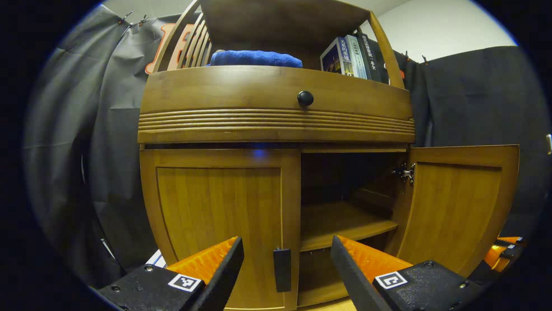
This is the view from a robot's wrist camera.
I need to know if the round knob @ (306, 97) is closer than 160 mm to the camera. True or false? False.
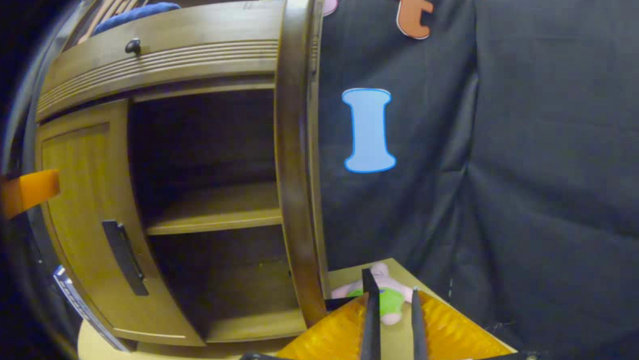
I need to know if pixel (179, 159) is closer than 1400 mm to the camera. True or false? True.
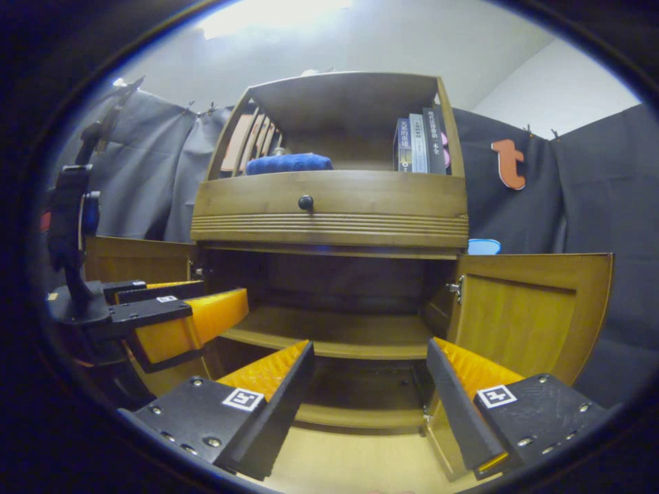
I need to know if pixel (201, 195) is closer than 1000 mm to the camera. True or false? True.
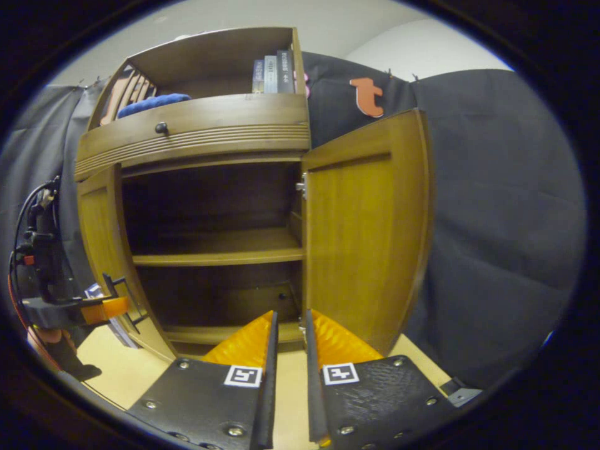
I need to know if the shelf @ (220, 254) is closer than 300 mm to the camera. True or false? False.
